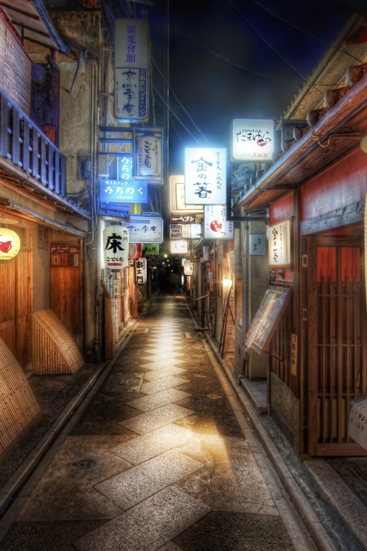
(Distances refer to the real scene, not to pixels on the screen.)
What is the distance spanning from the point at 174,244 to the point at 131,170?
1138cm

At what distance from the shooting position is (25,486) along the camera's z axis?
548 centimetres

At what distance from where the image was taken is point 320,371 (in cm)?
617

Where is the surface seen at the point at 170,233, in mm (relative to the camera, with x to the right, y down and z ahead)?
(-928, -3033, 23234)

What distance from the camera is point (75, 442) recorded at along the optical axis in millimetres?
7039

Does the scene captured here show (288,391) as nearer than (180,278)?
Yes

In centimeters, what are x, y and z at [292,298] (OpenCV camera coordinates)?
(219, 46, 652)

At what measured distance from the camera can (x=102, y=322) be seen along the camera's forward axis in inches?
545

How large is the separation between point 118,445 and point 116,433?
56 centimetres

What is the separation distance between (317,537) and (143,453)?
139 inches

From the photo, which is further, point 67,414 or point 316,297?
point 67,414

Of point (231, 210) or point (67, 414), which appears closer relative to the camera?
point (67, 414)

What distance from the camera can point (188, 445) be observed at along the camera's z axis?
6914 mm

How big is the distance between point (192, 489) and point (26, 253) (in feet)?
29.7

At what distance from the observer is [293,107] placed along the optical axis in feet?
30.0

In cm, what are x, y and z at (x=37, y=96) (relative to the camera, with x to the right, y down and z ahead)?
(-590, -725, 1306)

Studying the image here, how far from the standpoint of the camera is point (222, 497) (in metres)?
5.20

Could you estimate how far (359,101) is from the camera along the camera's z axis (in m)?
3.33

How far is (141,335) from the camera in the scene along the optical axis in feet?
65.0

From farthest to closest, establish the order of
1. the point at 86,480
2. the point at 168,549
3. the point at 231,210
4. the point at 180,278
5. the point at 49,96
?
1. the point at 180,278
2. the point at 49,96
3. the point at 231,210
4. the point at 86,480
5. the point at 168,549

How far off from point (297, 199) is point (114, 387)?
8.17 metres

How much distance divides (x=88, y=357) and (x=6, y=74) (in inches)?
401

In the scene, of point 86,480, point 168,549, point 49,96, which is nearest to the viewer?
point 168,549
